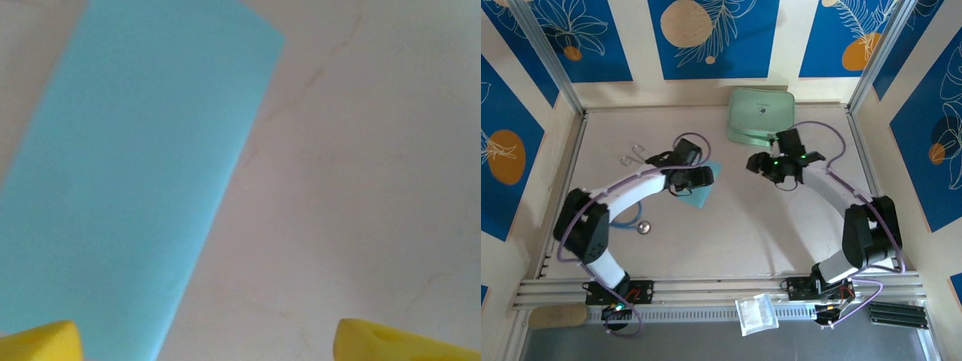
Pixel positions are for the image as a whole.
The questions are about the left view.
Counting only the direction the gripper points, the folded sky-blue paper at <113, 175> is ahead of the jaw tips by 9.1 cm.
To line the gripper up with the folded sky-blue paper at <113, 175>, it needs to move 4.6 cm left.
